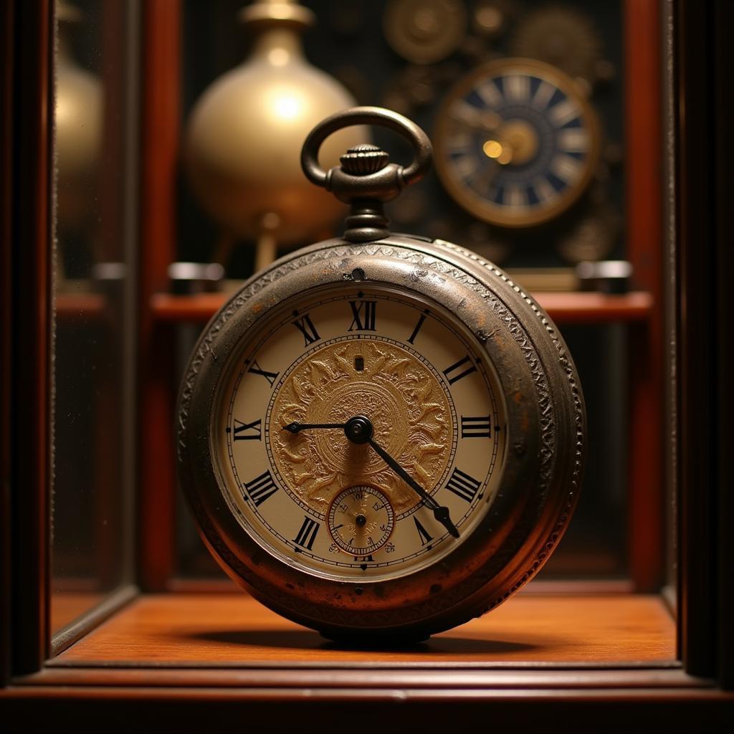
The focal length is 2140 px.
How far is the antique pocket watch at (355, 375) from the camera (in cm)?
28.4
